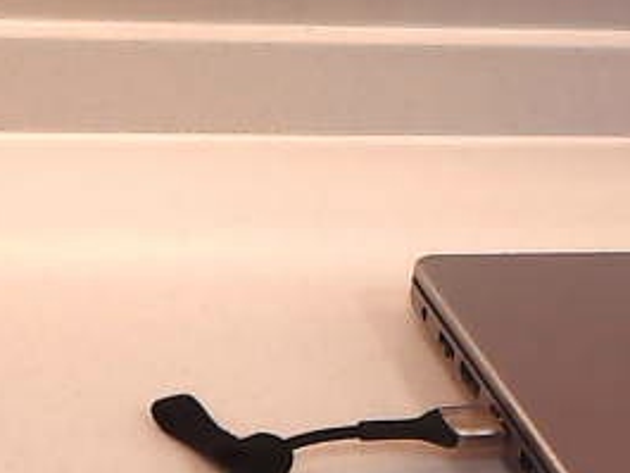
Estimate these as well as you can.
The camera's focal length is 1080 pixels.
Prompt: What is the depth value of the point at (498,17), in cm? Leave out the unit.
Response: 55.5

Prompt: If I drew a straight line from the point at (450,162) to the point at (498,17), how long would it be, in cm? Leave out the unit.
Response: 8.2

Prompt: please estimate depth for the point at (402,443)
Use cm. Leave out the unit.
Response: 32.3

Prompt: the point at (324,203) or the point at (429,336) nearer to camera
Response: point at (429,336)

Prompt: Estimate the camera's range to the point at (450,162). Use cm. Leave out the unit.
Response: 53.0

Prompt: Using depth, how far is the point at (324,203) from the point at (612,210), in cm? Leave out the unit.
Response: 12.7

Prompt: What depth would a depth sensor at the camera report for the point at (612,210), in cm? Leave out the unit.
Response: 49.9

